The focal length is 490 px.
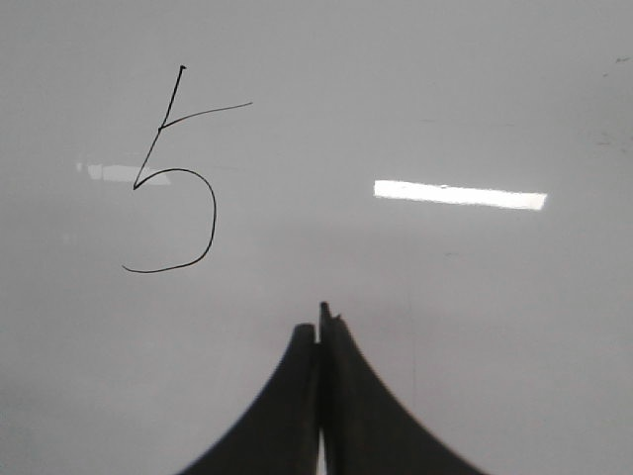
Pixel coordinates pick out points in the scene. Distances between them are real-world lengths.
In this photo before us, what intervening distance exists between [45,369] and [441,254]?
0.358 m

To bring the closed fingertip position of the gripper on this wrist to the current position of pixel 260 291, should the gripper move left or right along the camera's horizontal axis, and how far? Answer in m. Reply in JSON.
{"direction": "left", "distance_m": 0.046}

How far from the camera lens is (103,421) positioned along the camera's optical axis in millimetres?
428

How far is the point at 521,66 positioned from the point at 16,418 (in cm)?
51.9

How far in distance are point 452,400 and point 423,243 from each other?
0.118 meters

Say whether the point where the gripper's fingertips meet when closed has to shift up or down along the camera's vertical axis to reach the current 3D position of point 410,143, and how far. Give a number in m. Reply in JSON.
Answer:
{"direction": "up", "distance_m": 0.095}

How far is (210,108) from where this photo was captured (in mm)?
406

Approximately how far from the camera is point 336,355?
0.095 metres

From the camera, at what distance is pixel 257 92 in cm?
39.9

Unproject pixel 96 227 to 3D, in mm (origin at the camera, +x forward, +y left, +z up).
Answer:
(426, 189, -1)

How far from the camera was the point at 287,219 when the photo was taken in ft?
1.290

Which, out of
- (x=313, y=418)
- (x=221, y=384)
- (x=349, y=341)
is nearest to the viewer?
(x=313, y=418)

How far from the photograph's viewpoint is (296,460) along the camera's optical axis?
0.210 feet

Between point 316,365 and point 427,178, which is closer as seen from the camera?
point 316,365

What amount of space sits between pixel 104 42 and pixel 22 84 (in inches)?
3.46

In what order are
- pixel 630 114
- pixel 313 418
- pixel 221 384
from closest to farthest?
pixel 313 418 < pixel 630 114 < pixel 221 384

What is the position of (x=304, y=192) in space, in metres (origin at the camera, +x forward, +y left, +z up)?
(0.391, 0.007, 0.027)

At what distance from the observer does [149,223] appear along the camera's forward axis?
0.417 meters

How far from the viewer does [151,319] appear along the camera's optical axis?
1.367 ft

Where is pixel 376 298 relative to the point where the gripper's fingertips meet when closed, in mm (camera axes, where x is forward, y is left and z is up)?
(262, -46, -24)

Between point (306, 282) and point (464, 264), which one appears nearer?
point (464, 264)

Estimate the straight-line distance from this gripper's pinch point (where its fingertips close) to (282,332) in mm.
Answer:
284

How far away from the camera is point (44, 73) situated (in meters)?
0.436

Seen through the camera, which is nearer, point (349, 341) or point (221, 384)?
point (349, 341)

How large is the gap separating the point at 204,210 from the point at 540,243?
26.2 centimetres

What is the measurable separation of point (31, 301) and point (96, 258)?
0.075 metres

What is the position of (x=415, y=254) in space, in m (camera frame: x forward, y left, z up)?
(0.373, -0.078, -0.022)
